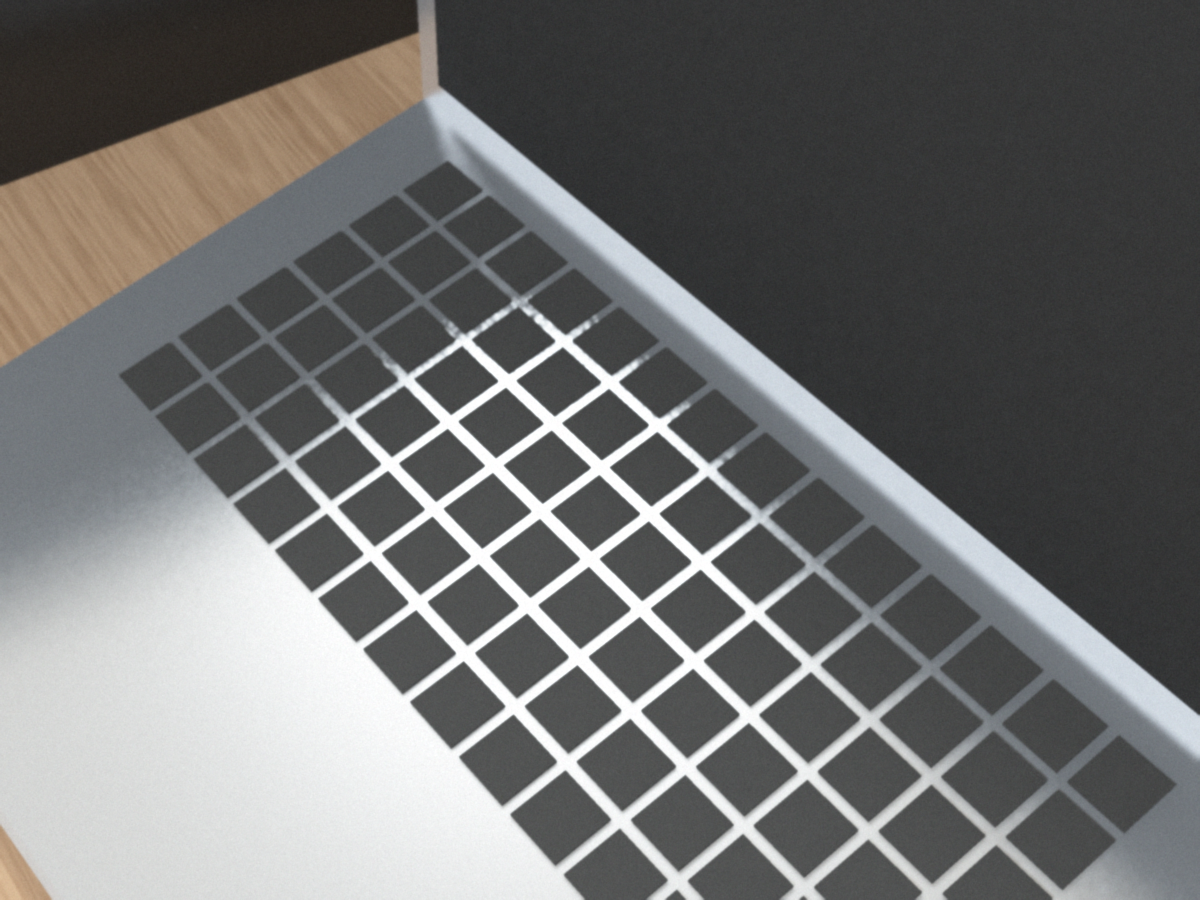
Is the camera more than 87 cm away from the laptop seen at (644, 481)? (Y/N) N
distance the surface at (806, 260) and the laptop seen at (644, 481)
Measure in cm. 6.8
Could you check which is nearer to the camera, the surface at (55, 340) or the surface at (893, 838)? surface at (893, 838)
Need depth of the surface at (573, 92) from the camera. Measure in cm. 48.7
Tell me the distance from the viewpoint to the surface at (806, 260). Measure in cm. 44.0
